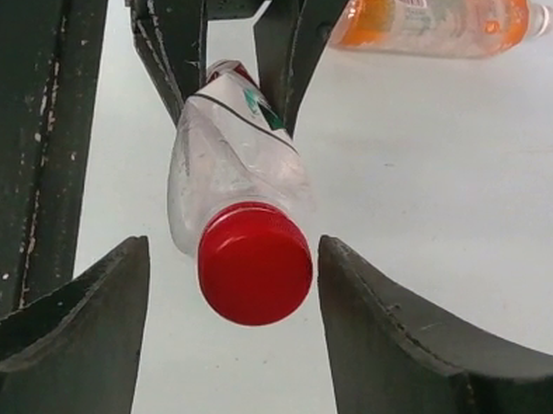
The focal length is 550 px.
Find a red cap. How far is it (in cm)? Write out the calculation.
Position in the image: (256, 268)
Edges: (255, 202), (255, 324)
Apparent size = 324 - 202 = 122 px
Real size ≈ 3.3 cm
Depth = focal length × real size / apparent size = 550 × 3.3 / 122 = 14.9 cm
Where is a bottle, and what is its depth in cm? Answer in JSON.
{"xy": [237, 180], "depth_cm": 18.8}
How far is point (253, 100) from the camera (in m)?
0.234
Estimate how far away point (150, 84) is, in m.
0.416
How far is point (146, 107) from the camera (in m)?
0.410
